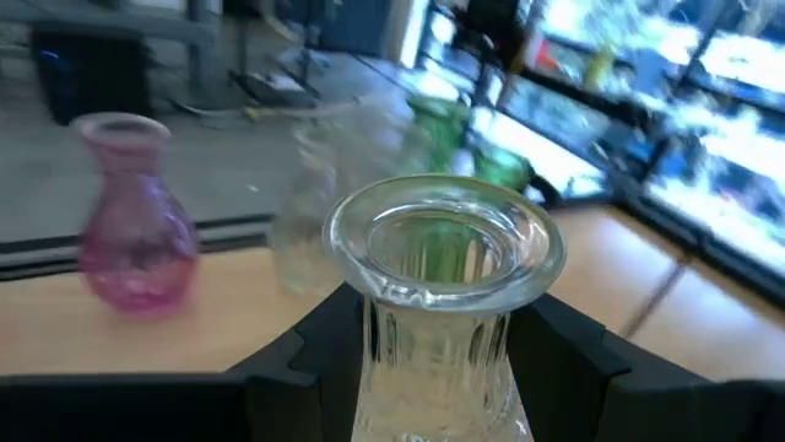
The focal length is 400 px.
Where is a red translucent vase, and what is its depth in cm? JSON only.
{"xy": [140, 243], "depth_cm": 21.4}
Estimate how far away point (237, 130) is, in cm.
254.5
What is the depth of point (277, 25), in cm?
337.5
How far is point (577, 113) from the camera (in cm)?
230.2
